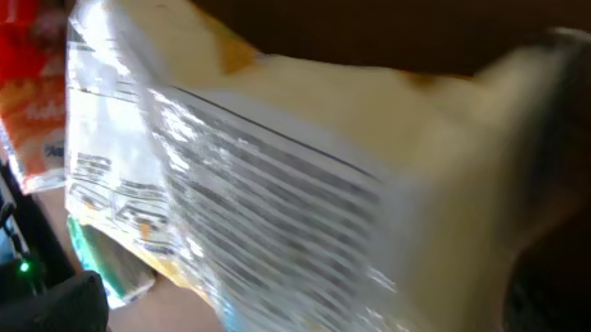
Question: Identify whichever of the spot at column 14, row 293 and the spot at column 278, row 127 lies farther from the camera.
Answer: the spot at column 14, row 293

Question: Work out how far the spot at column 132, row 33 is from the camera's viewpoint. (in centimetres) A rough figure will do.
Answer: 13 centimeters

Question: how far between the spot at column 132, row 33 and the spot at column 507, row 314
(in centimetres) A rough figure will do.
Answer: 13 centimeters

